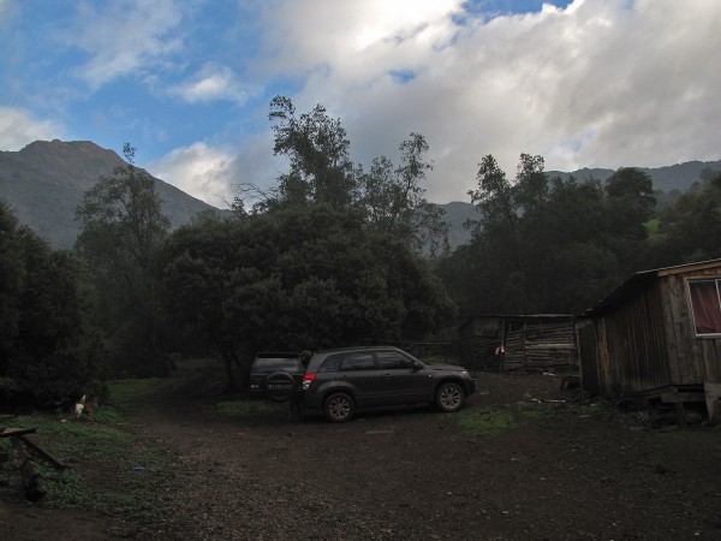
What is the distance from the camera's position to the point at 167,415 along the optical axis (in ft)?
60.0

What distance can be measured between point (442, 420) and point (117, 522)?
889 cm

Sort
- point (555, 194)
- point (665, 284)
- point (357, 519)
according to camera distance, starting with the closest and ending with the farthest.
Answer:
1. point (357, 519)
2. point (665, 284)
3. point (555, 194)

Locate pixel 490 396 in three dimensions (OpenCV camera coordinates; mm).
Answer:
(3852, 3710, 17234)

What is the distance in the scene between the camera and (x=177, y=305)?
21.9 m

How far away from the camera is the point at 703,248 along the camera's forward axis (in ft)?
139

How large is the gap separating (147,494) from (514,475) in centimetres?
497

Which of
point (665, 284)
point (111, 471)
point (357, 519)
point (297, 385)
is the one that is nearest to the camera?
point (357, 519)

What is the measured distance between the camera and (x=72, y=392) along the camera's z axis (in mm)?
16141

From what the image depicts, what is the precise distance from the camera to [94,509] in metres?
6.10

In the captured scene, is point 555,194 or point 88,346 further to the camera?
point 555,194

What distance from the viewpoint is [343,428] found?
13.6m

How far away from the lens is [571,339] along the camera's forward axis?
27.1 metres

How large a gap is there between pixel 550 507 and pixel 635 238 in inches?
1899

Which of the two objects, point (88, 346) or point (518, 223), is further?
point (518, 223)

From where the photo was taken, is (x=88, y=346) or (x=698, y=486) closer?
(x=698, y=486)

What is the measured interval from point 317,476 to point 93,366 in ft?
34.9

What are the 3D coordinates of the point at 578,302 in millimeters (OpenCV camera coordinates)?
(16348, 2387, 43719)

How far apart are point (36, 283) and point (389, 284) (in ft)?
39.0

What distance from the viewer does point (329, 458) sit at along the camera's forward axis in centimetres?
1026

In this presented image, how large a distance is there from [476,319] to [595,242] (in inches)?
848

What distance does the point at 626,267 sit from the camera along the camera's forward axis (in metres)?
45.8

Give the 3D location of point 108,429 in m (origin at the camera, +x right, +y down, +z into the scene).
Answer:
(-5.59, 3.54, 12.95)
